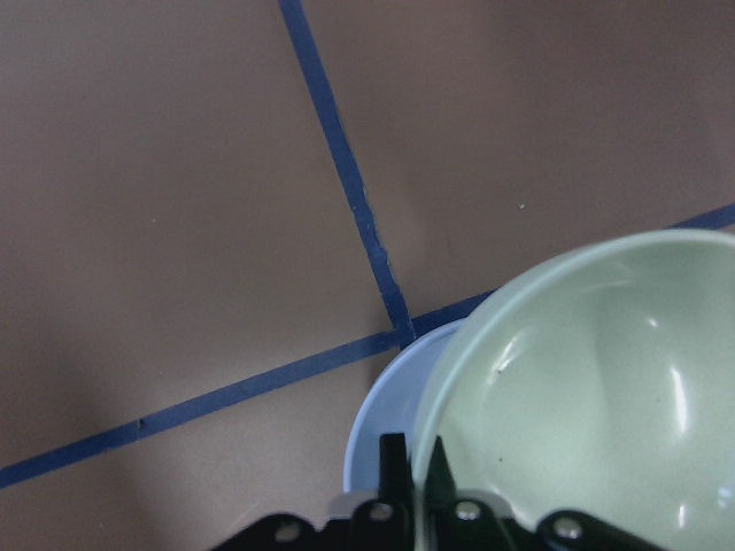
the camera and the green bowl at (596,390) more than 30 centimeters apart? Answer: no
